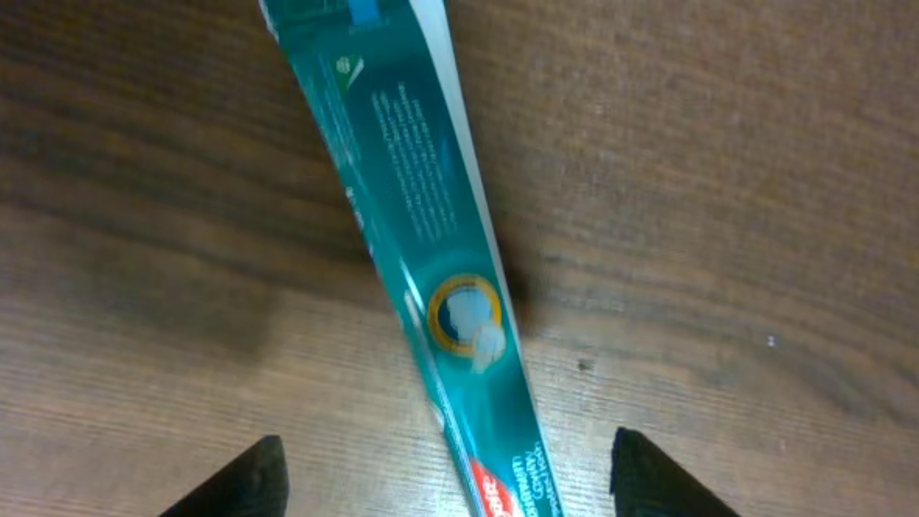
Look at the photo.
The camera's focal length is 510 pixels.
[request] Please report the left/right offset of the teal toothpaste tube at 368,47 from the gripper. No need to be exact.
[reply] 1 centimetre to the left
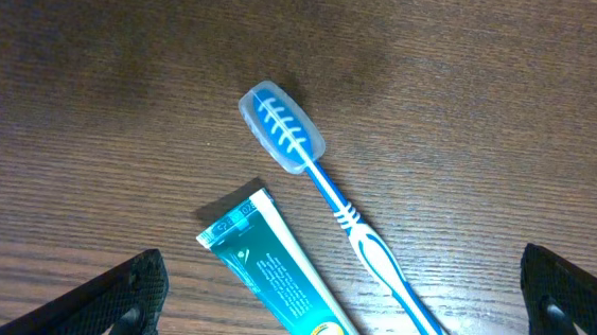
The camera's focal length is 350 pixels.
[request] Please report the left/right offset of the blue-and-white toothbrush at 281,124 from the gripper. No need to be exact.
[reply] 2 centimetres to the left
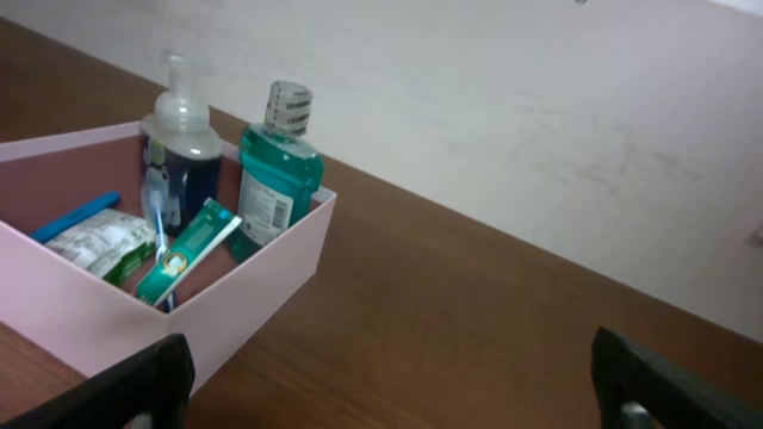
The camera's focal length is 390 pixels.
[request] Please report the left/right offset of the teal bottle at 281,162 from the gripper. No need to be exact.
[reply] 8 centimetres to the left
